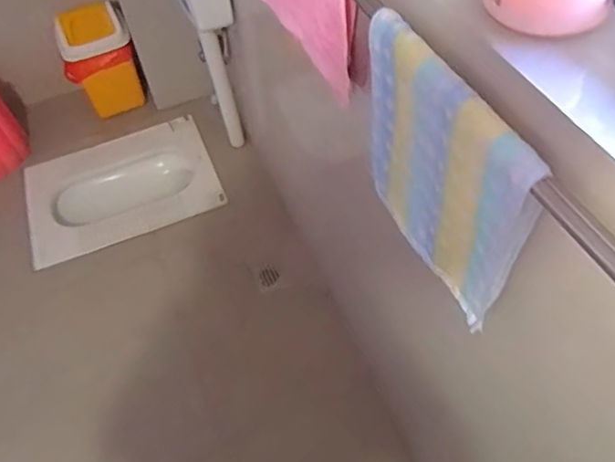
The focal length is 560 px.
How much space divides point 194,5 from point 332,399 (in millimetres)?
1012

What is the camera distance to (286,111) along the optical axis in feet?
5.795

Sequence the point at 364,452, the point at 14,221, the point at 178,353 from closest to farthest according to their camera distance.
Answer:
1. the point at 364,452
2. the point at 178,353
3. the point at 14,221

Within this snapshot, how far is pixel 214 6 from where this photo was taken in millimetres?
1308

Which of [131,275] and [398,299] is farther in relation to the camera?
[131,275]

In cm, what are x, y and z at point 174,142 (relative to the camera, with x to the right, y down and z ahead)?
(-45.4, -30.1, 190.4)

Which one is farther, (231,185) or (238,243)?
(231,185)

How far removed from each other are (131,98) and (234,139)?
0.439m

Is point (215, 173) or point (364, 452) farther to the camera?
point (215, 173)

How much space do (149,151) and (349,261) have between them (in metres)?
0.841

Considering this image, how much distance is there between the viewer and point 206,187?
176.6 centimetres

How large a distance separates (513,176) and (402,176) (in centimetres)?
19.9

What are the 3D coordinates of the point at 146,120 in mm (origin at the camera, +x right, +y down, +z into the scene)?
(-587, -404, 2021)

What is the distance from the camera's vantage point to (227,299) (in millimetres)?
1528

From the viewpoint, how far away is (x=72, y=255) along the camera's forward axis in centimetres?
165.9

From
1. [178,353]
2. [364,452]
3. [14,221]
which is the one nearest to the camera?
[364,452]

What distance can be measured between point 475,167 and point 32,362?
132.9cm

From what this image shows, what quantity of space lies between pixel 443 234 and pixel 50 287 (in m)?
1.326

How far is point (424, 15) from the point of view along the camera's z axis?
0.581m

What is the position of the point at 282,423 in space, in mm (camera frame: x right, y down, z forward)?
(-61, 459, 1397)

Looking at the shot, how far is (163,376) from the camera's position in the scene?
144.8cm

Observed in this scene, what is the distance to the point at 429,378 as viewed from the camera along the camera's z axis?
4.451ft

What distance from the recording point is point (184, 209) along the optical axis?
1.733 m
